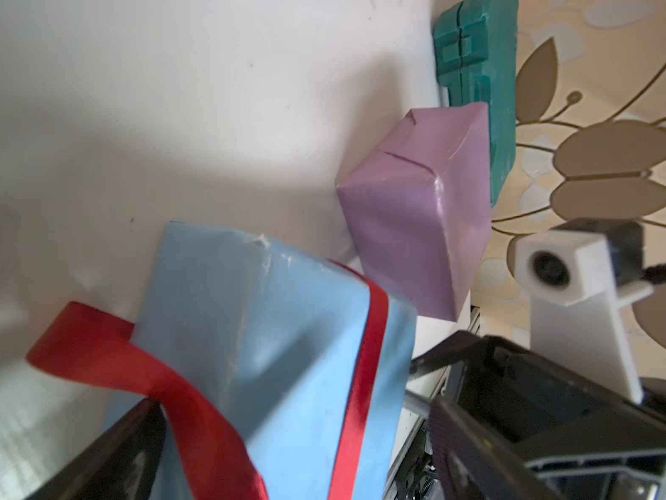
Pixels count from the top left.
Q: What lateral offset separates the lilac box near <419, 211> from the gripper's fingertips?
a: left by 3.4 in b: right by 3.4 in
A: b: right by 3.4 in
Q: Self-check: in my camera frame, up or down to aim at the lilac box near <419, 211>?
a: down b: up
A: b: up
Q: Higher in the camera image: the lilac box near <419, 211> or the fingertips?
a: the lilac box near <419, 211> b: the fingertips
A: a: the lilac box near <419, 211>
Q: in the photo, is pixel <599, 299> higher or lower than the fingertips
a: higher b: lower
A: a: higher
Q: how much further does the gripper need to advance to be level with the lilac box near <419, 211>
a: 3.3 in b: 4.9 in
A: b: 4.9 in
